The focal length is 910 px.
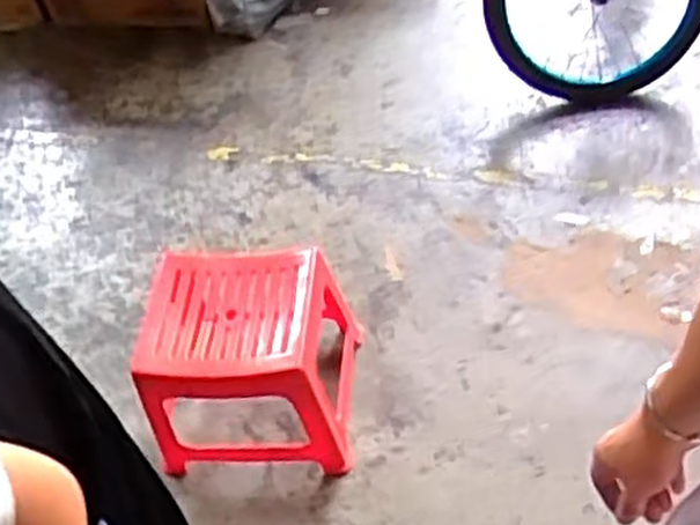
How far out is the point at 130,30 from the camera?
227.0cm

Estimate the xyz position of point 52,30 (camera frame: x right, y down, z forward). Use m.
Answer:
(-0.722, -0.564, 2.239)

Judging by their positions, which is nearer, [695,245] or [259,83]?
[695,245]

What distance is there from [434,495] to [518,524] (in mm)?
140

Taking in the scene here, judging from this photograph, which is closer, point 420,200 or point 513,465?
point 513,465

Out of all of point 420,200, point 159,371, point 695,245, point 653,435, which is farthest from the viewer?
point 420,200

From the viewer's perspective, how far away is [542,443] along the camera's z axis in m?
1.484

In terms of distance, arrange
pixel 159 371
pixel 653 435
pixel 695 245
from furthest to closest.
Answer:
pixel 695 245
pixel 159 371
pixel 653 435

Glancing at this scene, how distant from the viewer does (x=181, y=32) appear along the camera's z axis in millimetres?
2306

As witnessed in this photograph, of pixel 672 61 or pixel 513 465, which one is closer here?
pixel 513 465

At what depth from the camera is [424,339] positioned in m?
1.655

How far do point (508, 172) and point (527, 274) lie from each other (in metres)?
0.281

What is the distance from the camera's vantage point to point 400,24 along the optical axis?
2241 millimetres

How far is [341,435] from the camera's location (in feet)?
4.974

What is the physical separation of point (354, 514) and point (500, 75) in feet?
3.463

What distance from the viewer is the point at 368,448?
154.3cm

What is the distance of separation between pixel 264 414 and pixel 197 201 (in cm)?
58.6

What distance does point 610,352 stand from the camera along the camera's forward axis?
61.76 inches

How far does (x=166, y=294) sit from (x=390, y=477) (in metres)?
0.477

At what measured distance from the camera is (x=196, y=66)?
225.5cm

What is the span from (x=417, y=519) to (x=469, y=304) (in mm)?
427

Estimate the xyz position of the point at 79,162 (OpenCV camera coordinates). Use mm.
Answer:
(-624, -231, 2124)

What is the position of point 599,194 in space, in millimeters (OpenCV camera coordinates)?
(496, -134, 1790)
